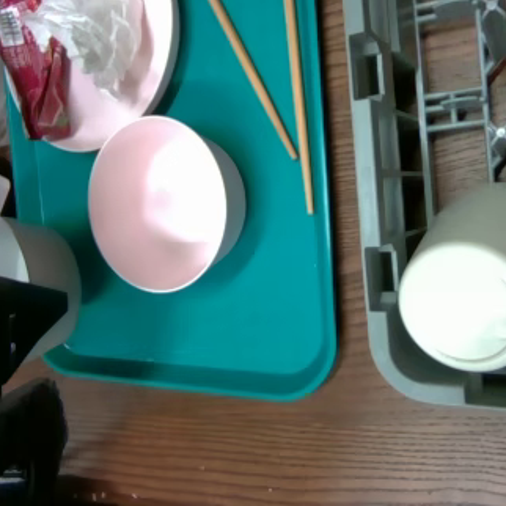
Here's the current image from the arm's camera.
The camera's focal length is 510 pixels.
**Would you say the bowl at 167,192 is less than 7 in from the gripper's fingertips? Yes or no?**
No.

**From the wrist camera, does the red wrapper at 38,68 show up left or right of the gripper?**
With respect to the fingers, the red wrapper at 38,68 is located on the left.

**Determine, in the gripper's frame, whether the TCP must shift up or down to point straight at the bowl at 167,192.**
In the gripper's frame, pointing straight at the bowl at 167,192 requires the gripper to move down.

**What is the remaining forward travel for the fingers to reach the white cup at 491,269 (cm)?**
The forward distance from the fingertips along the gripper's axis to the white cup at 491,269 is 9.8 cm.

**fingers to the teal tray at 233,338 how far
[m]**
The separation between the fingertips and the teal tray at 233,338 measures 0.298 m.

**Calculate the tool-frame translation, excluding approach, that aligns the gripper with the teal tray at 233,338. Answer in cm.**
In gripper coordinates, pointing the fingers straight at the teal tray at 233,338 calls for a shift of 5.2 cm left and 16.8 cm down.

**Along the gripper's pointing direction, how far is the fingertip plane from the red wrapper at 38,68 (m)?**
Measured along the approach axis, the fingertips are short of the red wrapper at 38,68 by 0.358 m.

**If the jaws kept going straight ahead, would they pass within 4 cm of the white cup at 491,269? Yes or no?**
No.

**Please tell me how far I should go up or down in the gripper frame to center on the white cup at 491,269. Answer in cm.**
The up/down offset of the white cup at 491,269 from the tool axis, in the tool frame, is 2.7 cm down.

